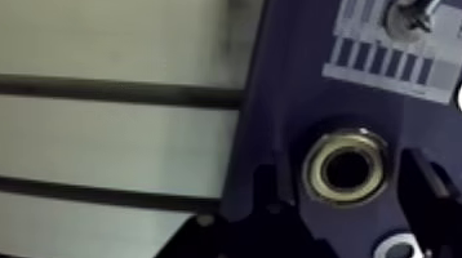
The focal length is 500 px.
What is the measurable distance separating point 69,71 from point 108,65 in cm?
1.7

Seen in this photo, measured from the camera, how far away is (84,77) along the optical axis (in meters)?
0.18

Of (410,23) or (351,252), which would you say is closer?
(410,23)

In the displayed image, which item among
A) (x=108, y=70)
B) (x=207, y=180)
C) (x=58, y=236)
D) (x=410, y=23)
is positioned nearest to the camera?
(x=410, y=23)

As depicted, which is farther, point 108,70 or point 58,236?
point 58,236

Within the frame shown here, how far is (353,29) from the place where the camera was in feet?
0.53

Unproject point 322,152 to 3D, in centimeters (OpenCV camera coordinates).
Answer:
(3.2, 0.8, 17.3)

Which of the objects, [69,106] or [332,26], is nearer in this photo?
[332,26]

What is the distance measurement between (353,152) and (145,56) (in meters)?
0.08

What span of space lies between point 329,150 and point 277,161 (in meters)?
0.02

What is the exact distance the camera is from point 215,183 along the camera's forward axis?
20.2cm

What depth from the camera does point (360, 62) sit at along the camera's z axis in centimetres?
16.7

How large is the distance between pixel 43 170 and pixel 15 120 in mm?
25

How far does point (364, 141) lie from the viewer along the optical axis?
0.17 meters

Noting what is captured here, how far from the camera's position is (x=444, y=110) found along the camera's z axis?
173mm

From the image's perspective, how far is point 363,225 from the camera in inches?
7.88

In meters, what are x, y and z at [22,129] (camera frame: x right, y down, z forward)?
(-0.088, 0.000, 0.197)

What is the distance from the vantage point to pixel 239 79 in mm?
180

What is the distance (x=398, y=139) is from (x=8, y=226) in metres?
0.18

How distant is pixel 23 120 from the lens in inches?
7.65

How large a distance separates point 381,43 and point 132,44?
0.09m

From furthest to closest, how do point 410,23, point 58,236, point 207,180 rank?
point 58,236 > point 207,180 > point 410,23

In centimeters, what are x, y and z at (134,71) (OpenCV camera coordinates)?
(-3.6, -2.1, 18.1)
